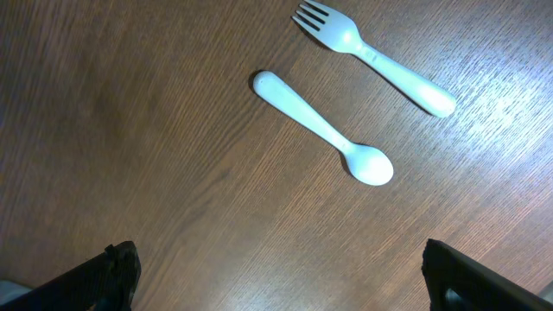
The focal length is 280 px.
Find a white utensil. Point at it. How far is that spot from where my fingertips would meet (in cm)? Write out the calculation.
Where the fingertips would meet: at (273, 257), depth ~ 9.5 cm
White utensil: at (369, 164), depth ~ 25.9 cm
Forward = object depth - fingertip depth = 25.9 - 9.5 = 16.4 cm
Right of the fingertips ~ 8.8 cm
Down from the fingertips ~ -2.5 cm
Straight-line distance = sqrt(forward**2 + right**2 + down**2) = sqrt(16.4**2 + 8.8**2 + (-2.5)**2) = 18.8 cm
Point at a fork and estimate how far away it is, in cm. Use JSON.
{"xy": [333, 28], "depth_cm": 21.7}
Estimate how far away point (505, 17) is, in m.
0.22
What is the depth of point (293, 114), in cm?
24.6
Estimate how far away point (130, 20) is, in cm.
22.7
